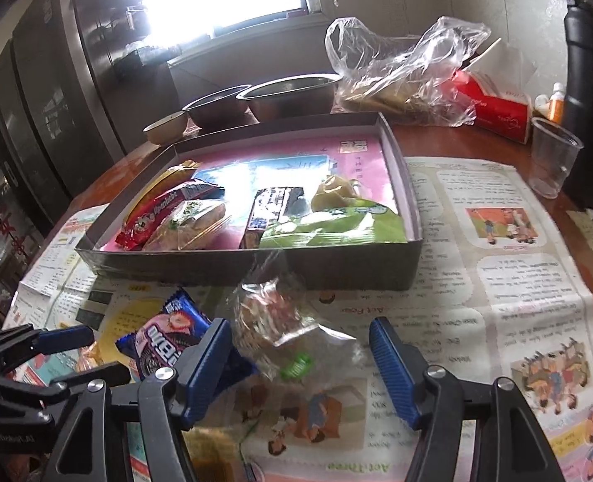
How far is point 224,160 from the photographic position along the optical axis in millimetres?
311

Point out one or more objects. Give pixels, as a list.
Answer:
- clear packet [276, 318]

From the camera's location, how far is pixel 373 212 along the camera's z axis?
0.14m

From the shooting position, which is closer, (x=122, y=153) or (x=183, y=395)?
(x=183, y=395)

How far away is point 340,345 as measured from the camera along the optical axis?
0.354 feet

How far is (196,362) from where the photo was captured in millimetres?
78

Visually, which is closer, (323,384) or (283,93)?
(323,384)

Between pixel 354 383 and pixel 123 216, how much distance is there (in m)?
0.30

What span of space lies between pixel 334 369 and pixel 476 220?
0.16 metres

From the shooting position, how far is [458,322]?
117mm

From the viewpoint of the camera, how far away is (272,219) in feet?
0.56

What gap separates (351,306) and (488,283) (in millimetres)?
93

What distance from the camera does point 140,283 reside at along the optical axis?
19.2 centimetres

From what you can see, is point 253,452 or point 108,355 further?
point 108,355

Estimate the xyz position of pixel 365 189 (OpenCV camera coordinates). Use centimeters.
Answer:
(5.8, -4.4, 20.6)

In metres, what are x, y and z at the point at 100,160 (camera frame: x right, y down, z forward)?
(-0.784, -0.336, 0.762)

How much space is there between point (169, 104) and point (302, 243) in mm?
1389

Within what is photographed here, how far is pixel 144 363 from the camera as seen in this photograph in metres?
0.11
